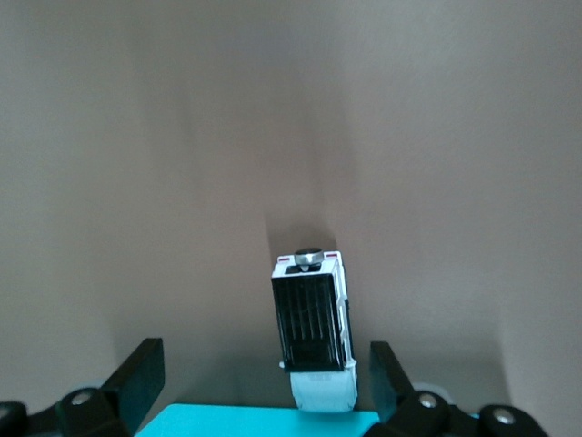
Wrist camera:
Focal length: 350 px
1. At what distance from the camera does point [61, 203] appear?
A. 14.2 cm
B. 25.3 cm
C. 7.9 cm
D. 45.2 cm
B. 25.3 cm
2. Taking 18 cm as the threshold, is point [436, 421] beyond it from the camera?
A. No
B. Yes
A. No
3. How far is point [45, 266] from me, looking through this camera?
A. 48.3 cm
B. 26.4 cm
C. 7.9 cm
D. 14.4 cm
B. 26.4 cm
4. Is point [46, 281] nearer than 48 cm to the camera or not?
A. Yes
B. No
A. Yes
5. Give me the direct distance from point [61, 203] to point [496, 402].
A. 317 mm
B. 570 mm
A. 317 mm
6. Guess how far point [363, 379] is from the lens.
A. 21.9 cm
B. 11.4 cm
A. 21.9 cm
